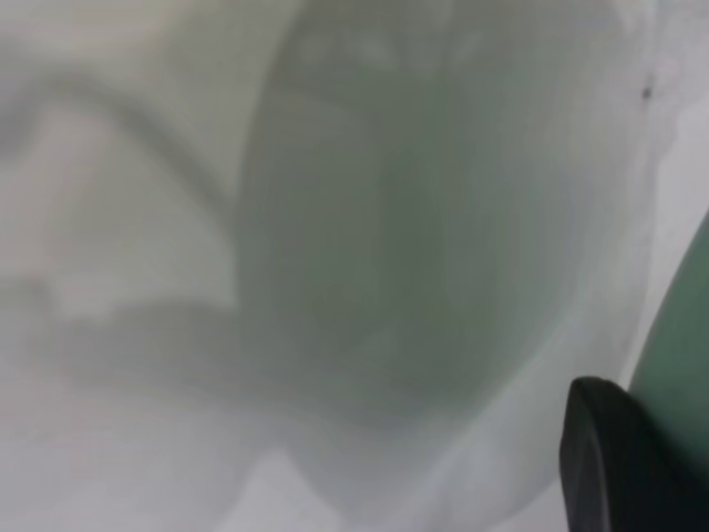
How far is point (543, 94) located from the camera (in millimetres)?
225

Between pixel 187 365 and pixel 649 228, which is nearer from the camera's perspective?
pixel 187 365

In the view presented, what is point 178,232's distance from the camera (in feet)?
0.470

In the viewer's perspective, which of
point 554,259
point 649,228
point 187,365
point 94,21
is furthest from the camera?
point 649,228

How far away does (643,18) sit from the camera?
262 millimetres

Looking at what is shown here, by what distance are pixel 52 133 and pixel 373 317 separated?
9.4 centimetres

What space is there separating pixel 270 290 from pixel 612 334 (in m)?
0.174

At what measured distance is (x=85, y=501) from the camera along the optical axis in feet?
0.454

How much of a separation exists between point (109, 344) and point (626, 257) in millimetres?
215

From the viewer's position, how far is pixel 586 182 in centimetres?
25.0

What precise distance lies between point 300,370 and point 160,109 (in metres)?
0.072

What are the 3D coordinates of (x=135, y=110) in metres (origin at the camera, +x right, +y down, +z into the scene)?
(-0.044, -0.032, 0.133)

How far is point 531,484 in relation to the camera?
256 millimetres

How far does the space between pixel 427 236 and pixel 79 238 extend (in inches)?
3.88

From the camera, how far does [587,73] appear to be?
24.1 centimetres

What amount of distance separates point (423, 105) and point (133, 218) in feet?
0.291

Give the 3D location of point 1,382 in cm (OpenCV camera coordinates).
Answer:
(-6.5, 2.0, 12.4)

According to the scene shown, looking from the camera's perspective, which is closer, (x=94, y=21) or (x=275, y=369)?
(x=94, y=21)

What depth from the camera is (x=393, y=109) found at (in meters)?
0.180

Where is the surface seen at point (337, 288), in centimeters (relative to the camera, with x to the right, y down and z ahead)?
(-0.6, 0.4, 17.6)

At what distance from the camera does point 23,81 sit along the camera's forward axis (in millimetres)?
117

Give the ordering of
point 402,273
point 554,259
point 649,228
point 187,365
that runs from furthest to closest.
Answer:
point 649,228, point 554,259, point 402,273, point 187,365
